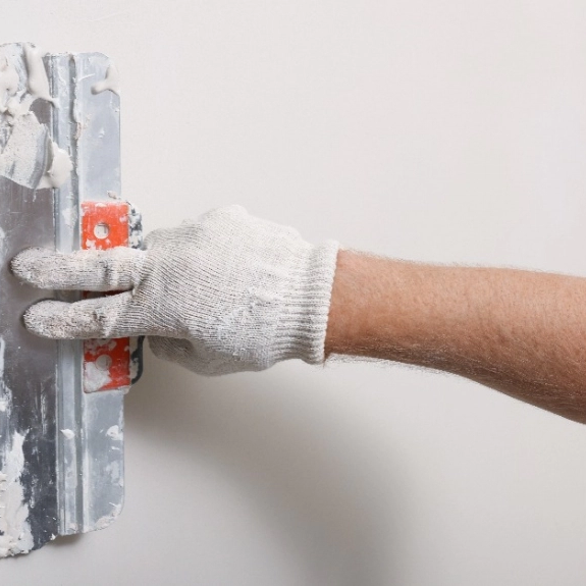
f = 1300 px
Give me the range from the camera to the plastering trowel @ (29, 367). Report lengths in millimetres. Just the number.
876
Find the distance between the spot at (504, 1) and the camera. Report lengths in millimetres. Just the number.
1082
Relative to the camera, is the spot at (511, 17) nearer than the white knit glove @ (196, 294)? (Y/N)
N
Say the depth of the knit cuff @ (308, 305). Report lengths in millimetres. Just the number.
881
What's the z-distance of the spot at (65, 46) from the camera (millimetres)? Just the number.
866
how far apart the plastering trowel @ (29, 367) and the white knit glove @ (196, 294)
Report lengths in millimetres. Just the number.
123
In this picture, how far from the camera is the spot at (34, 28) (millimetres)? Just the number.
849
